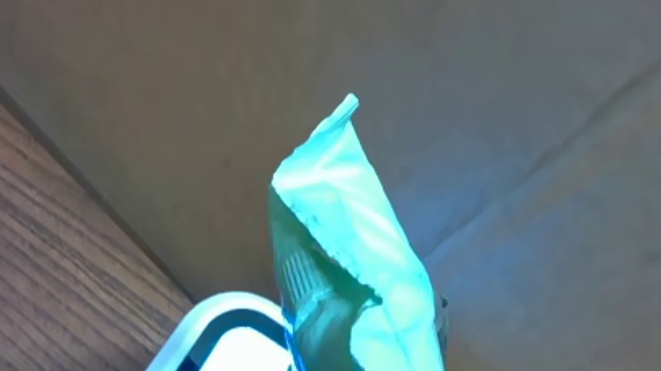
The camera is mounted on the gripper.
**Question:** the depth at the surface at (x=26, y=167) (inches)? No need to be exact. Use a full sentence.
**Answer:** The surface at (x=26, y=167) lies at roughly 11 inches from the camera.

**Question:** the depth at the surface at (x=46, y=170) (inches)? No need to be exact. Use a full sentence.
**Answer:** The surface at (x=46, y=170) lies at roughly 11 inches from the camera.

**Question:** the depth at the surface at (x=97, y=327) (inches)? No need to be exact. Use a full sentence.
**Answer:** The surface at (x=97, y=327) lies at roughly 10 inches from the camera.

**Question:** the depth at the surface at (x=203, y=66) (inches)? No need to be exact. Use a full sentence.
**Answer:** The surface at (x=203, y=66) lies at roughly 9 inches from the camera.

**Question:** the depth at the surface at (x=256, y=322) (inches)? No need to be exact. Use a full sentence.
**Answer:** The surface at (x=256, y=322) lies at roughly 7 inches from the camera.

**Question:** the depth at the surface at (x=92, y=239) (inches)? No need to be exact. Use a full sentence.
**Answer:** The surface at (x=92, y=239) lies at roughly 11 inches from the camera.

